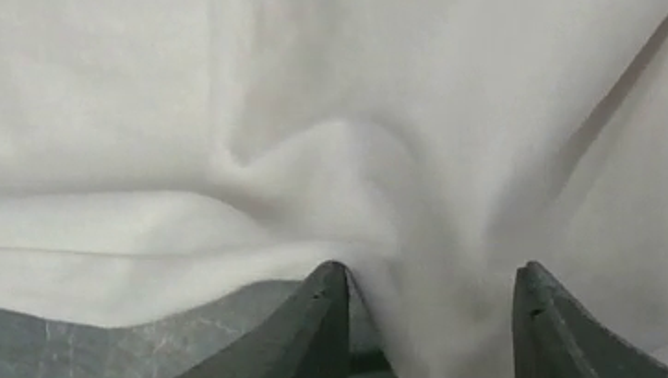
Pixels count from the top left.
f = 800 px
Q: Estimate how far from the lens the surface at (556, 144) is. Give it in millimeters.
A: 182 mm
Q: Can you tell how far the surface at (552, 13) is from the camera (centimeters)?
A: 18.1 cm
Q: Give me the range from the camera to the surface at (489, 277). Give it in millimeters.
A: 190 mm
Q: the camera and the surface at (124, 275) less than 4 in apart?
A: No
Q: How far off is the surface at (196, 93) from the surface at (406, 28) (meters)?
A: 0.058 m
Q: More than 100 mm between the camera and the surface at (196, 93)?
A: Yes
